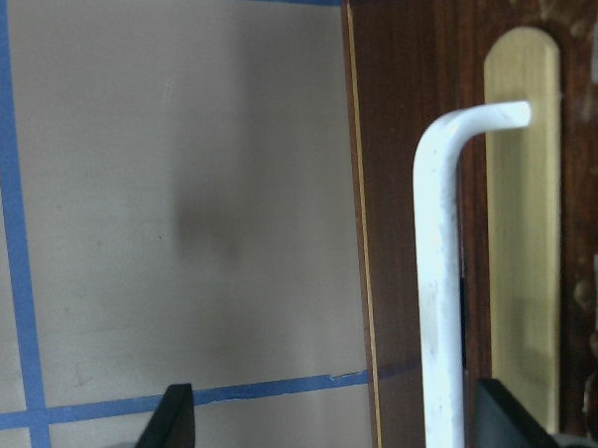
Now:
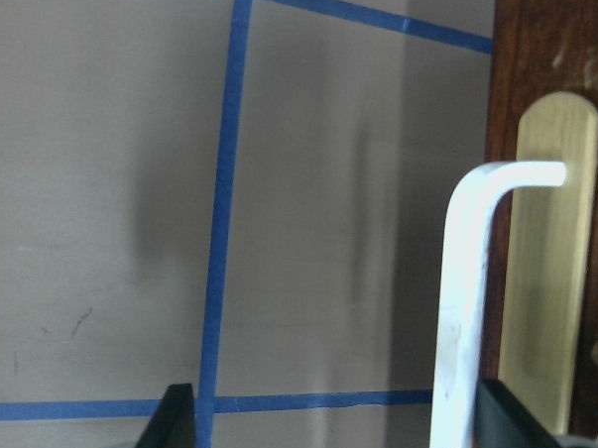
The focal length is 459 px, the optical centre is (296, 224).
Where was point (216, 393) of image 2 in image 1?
[47, 404]
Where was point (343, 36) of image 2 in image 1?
[122, 10]
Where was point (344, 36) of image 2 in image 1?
[124, 10]
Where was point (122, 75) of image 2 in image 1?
out of view
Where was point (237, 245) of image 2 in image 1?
[38, 250]
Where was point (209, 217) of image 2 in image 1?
[1, 225]
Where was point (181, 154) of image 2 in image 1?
out of view
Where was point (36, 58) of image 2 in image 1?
out of view
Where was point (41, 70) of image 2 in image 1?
out of view
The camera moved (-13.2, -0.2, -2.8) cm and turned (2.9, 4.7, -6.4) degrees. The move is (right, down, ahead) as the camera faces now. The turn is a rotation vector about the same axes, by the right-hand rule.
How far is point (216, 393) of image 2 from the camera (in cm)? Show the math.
In image 1: (47, 404)
Lens distortion: small
Corrected for the turn = (47, 404) rotated by (-2.9, -4.7, 6.4) degrees = (-32, 408)
Shift in x = -32 − 216 = -248 px
Pixels from centre = -32 − 296 = -328 px
Depth = (focal length × move right − pixels from centre × move ahead) ÷ shift = (459 × (-13.2) − (-328) × (-2.8)) ÷ (-248) = (-6058.8 − 918.4) ÷ (-248) = -6977.2 ÷ (-248) = 28.1 cm
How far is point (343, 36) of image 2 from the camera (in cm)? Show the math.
In image 1: (122, 10)
Lens distortion: small
Corrected for the turn = (122, 10) rotated by (-2.9, -4.7, 6.4) degrees = (107, 11)
Shift in x = 107 − 343 = -236 px
Pixels from centre = 107 − 296 = -189 px
Depth = (focal length × move right − pixels from centre × move ahead) ÷ shift = (459 × (-13.2) − (-189) × (-2.8)) ÷ (-236) = (-6058.8 − 529.2) ÷ (-236) = -6588 ÷ (-236) = 27.9 cm
